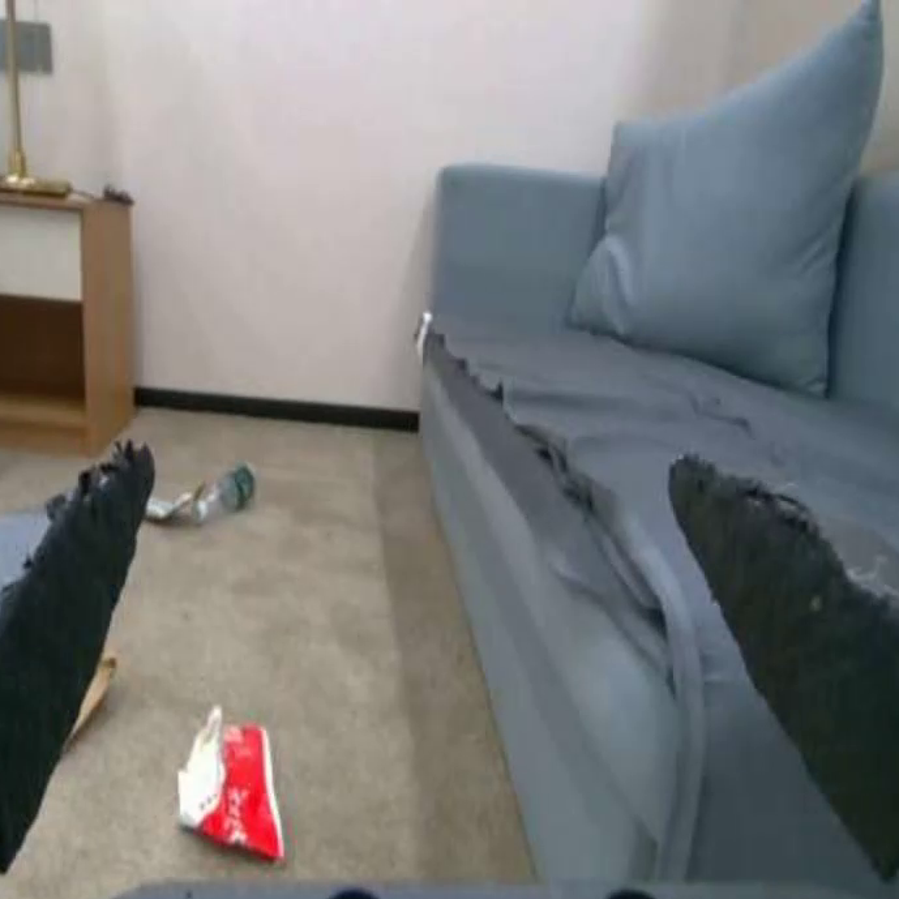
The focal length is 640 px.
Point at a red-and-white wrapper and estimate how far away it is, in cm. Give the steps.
Pixel: (227, 800)
Opposite edges: (178, 786), (271, 782)
Size in the image = sqrt((271 - 178)**2 + (786 - 782)**2) = 93 px
True size ~ 10.5 cm
Distance from the camera = focal length * true size / size in the image = 640 * 10.5 / 93 = 72.3 cm
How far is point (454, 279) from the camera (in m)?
1.681
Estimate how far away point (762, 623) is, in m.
0.100
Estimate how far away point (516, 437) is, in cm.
74.9
